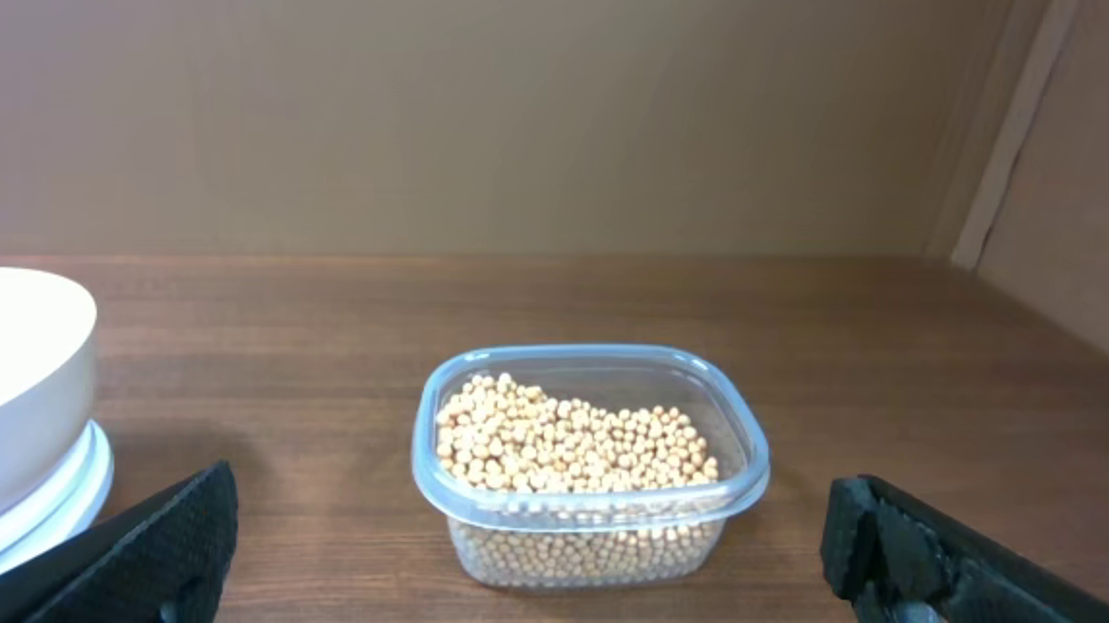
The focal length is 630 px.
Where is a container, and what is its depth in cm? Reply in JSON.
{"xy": [571, 538], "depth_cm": 26.5}
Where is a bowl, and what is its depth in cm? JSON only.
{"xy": [12, 316], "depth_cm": 33.4}
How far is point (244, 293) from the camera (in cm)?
54.2
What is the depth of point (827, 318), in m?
0.56
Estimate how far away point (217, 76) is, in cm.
54.0
